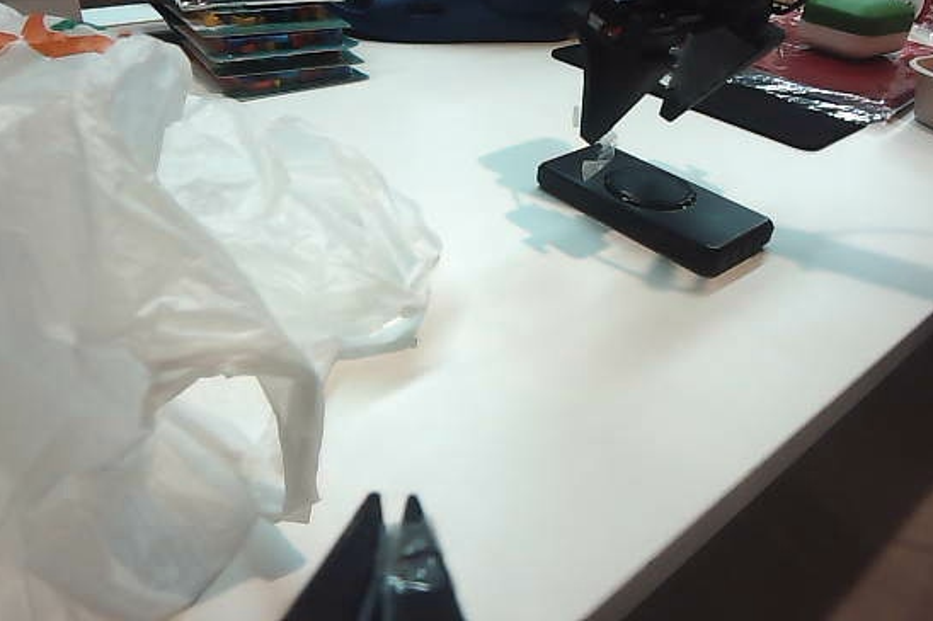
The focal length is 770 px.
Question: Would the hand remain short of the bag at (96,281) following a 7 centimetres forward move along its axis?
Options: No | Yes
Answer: Yes

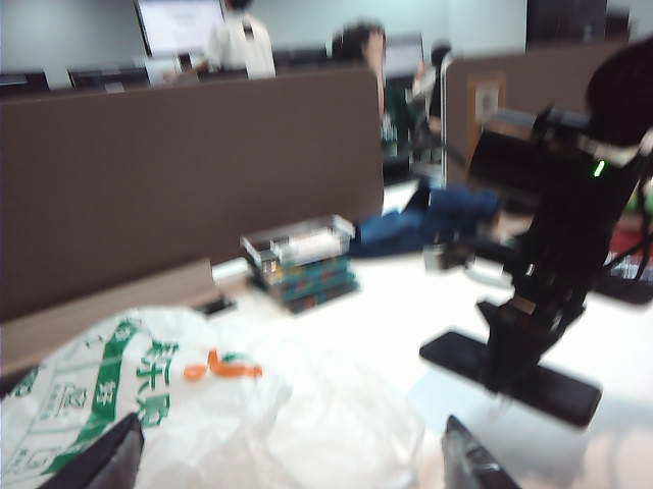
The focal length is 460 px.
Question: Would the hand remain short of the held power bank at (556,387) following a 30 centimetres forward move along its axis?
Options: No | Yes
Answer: No

